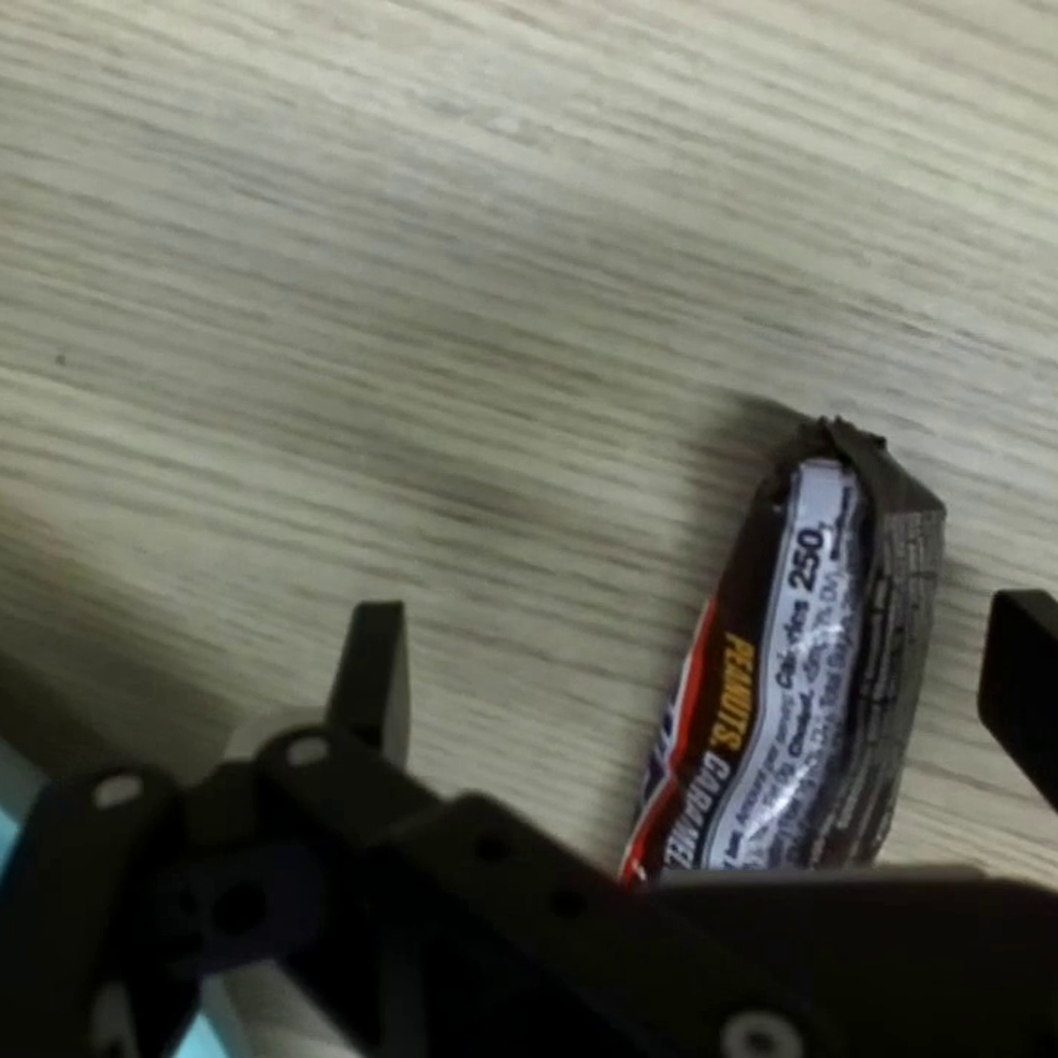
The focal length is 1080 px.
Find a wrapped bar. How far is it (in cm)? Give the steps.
Position in the image: (794, 682)
Opposite edges: (693, 641), (919, 697)
Apparent span = √((919 - 693)² + (697 - 641)²) = 233 px
Physical span ≈ 3.4 cm
Depth = focal length · physical span / apparent span = 1080 · 3.4 / 233 = 15.8 cm
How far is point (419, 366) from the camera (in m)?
0.167
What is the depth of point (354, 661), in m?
0.137
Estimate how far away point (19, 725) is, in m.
0.185
